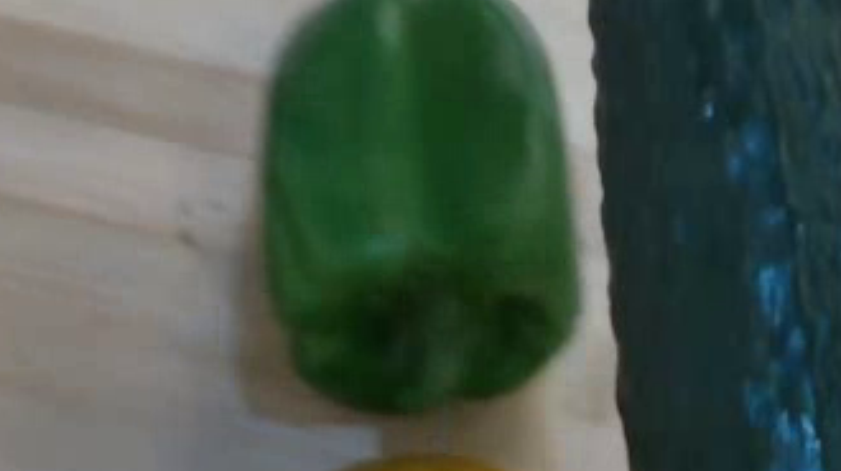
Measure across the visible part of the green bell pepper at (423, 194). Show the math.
Physical span ~ 5.9 cm
Edge pixels: (267, 208), (567, 183)
Span in pixels = sqrt((567 - 267)**2 + (208 - 183)**2) = 301 px
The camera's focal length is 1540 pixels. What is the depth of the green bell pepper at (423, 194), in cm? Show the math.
Distance = focal length * physical span / span in pixels = 1540 * 5.9 / 301 = 30.2 cm
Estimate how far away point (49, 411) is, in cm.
34.4
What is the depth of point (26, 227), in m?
0.362
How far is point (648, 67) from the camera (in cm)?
16.4
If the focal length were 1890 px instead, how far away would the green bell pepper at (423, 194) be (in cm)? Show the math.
Distance = focal length * physical span / span in pixels = 1890 * 5.9 / 301 = 37.0 cm
